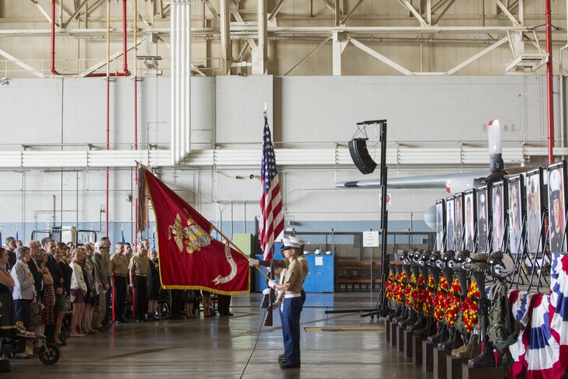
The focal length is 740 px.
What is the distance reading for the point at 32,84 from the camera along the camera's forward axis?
2580cm

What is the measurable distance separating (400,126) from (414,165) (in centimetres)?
147

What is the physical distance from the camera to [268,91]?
83.9 feet

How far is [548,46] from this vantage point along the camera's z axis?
79.0 feet

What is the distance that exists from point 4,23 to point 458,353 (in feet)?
80.1

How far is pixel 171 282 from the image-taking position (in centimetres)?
1068

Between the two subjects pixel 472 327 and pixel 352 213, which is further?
pixel 352 213

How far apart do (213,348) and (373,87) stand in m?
16.0

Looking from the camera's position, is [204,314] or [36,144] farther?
[36,144]

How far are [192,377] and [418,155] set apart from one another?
1733 centimetres

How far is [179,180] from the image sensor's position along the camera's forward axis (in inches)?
1014

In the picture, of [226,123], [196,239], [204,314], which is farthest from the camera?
[226,123]

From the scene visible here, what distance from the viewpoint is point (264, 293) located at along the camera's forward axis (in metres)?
10.2

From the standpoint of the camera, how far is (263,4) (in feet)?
78.2

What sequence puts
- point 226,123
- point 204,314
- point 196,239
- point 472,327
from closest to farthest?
point 472,327
point 196,239
point 204,314
point 226,123

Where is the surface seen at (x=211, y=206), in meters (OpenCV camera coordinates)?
(-2.53, 0.58, 25.78)

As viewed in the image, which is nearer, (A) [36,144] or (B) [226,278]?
(B) [226,278]

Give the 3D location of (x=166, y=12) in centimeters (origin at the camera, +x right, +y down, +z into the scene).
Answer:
(-437, -656, 2746)

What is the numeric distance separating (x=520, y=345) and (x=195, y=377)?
3875mm

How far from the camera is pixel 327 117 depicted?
26.0 meters

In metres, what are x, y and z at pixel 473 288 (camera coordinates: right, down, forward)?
(1.98, 1.03, 7.72)

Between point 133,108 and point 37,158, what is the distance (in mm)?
3678

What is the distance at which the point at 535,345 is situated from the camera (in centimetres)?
767
